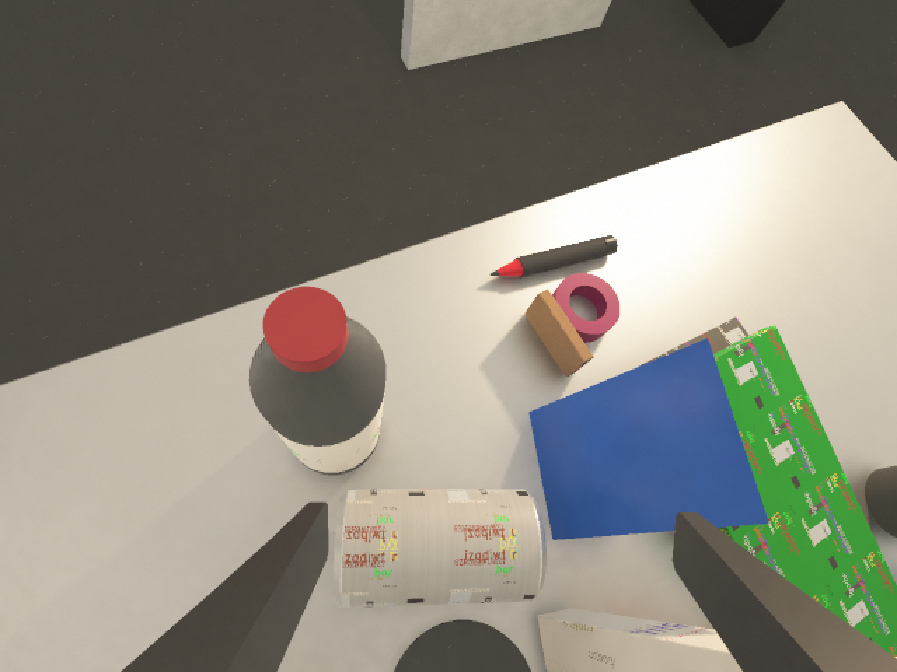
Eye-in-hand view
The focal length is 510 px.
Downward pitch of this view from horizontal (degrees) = 67
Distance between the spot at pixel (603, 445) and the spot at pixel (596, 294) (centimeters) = 14.8
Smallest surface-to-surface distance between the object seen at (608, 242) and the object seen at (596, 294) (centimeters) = 1.4
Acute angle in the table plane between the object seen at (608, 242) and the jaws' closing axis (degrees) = 21
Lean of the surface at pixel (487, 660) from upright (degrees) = 90
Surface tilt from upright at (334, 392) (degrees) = 26
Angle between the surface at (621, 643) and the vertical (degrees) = 12
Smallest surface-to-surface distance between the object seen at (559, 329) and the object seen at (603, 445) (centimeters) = 2.5
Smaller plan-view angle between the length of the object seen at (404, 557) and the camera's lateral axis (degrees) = 1
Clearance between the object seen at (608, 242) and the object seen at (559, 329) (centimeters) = 2.8
